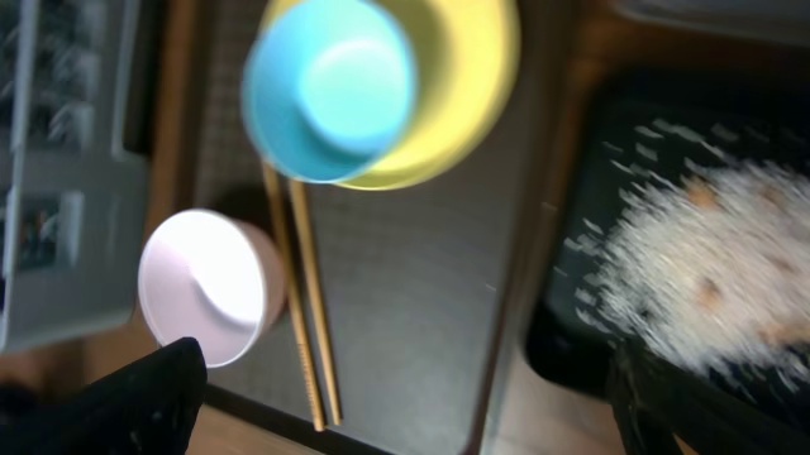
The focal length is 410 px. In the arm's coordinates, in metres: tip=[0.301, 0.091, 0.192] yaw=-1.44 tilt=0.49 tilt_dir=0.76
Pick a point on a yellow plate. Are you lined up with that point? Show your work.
Yellow plate: at (462, 30)
Spot straight below the gripper: (490, 265)
Error right in the picture: about -0.019 m
Error up in the picture: about 0.161 m
Picture right, in the arm's axes = (cos(yaw), sin(yaw)) = (cos(-1.44), sin(-1.44)) = (0.130, -0.991)
Picture up, in the arm's axes = (-sin(yaw), cos(yaw)) = (0.991, 0.130)
Move = error right * picture right + error up * picture up = -0.019 * (0.130, -0.991) + 0.161 * (0.991, 0.130) = (0.157, 0.040) m
Goal = tip + move = (0.301, 0.091) + (0.157, 0.040) = (0.458, 0.131) m
Distance to move = sqrt(0.157^2 + 0.040^2) = 0.162 m
Lined up (within 0.02 m)? 0.162 >= 0.02, so no
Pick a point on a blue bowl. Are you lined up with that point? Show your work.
Blue bowl: at (330, 70)
Spot straight below the gripper: (490, 265)
Error right in the picture: about -0.118 m
Error up in the picture: about 0.144 m
Picture right, in the arm's axes = (cos(yaw), sin(yaw)) = (cos(-1.44), sin(-1.44)) = (0.130, -0.991)
Picture up, in the arm's axes = (-sin(yaw), cos(yaw)) = (0.991, 0.130)
Move = error right * picture right + error up * picture up = -0.118 * (0.130, -0.991) + 0.144 * (0.991, 0.130) = (0.127, 0.136) m
Goal = tip + move = (0.301, 0.091) + (0.127, 0.136) = (0.428, 0.227) m
Distance to move = sqrt(0.127^2 + 0.136^2) = 0.186 m
Lined up (within 0.02 m)? 0.186 >= 0.02, so no
